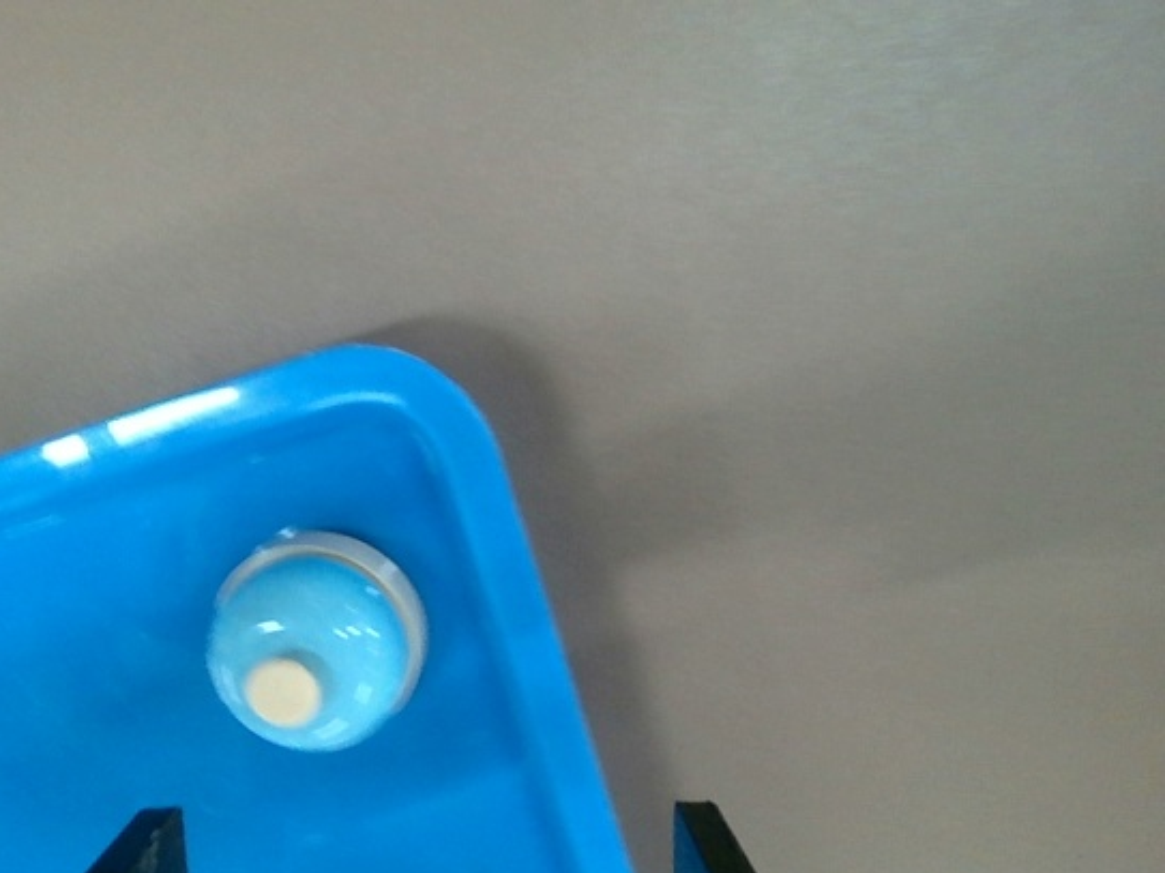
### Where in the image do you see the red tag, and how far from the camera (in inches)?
No red tag in view, so I can't say.

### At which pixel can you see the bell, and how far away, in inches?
x=316, y=644, 8.8 inches

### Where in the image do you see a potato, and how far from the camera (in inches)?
There isn't a potato in this view.

